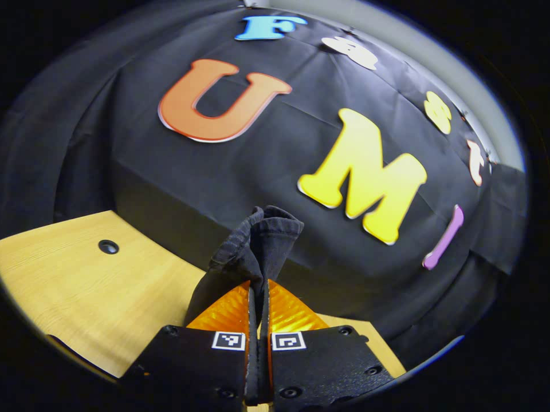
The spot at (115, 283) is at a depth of 8 in.
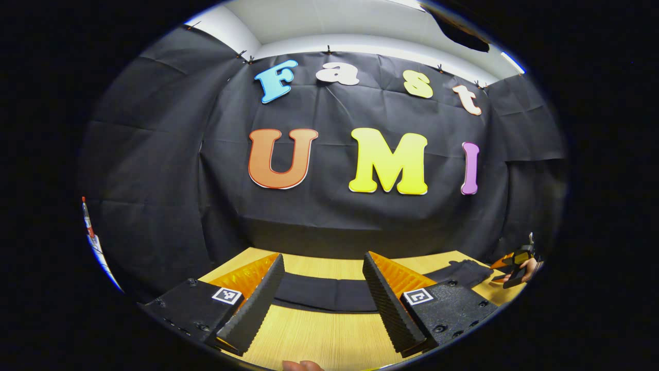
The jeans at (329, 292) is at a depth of 15 in.
